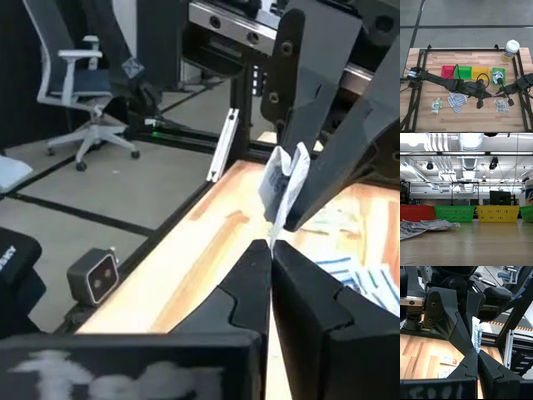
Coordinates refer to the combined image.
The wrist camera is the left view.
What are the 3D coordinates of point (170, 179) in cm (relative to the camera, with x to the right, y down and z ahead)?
(-18.2, -13.3, 238.4)

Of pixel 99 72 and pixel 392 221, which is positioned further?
pixel 99 72

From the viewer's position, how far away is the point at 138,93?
76.9 cm

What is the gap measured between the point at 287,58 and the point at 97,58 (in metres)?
2.602

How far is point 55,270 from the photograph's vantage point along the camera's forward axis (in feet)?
5.508

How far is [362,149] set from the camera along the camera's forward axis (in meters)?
0.117

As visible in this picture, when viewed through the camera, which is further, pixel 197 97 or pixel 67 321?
pixel 197 97

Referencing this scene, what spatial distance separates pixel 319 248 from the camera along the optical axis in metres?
0.494

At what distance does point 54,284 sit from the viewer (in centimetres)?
160.7

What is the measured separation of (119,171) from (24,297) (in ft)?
5.382

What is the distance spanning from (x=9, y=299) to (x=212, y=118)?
2.605 metres

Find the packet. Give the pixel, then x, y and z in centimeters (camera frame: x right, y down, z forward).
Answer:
(286, 177), at (2.6, -0.7, 10.8)

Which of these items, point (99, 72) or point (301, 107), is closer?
point (301, 107)

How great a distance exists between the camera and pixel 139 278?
45.5 cm

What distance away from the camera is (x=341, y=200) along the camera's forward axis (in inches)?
23.75

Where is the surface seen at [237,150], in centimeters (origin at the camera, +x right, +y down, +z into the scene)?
(7.7, -10.0, 73.2)

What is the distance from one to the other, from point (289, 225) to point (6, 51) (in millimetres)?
2849

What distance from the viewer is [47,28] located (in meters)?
2.206
